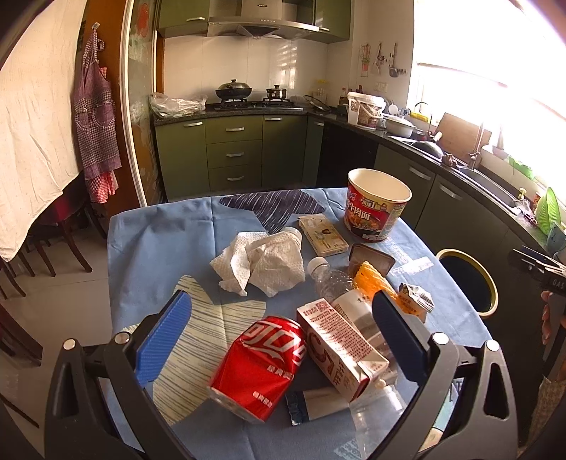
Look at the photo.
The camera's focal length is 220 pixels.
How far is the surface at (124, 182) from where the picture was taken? The surface at (124, 182) sits about 38.8in away.
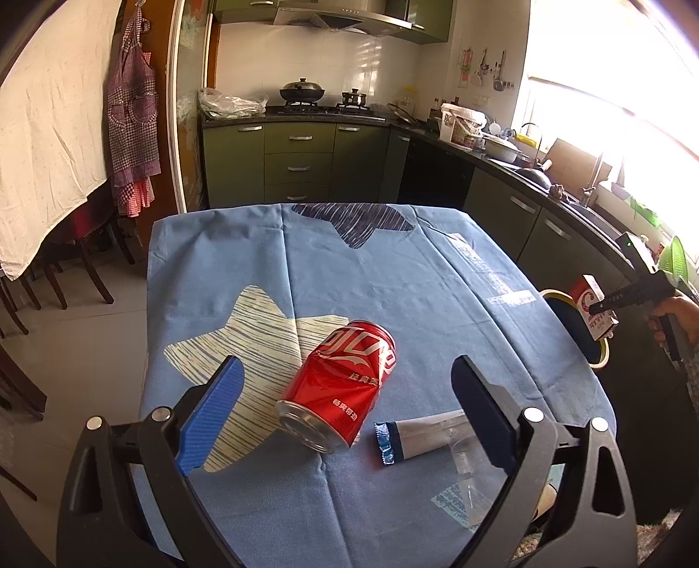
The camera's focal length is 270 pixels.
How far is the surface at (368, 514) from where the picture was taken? The surface at (368, 514) sits about 6.0in away.
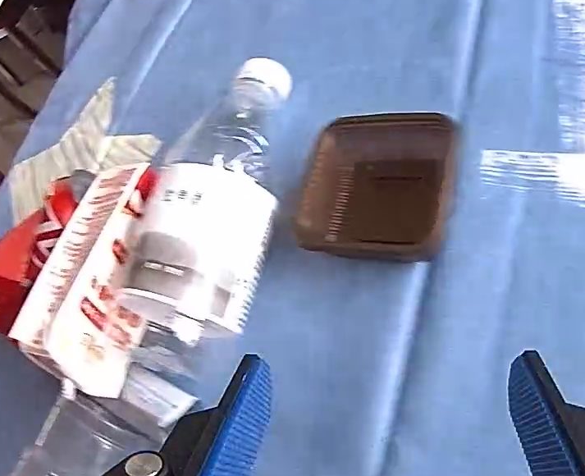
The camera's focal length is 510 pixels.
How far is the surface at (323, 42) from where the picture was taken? The surface at (323, 42) sits about 12.2in away.
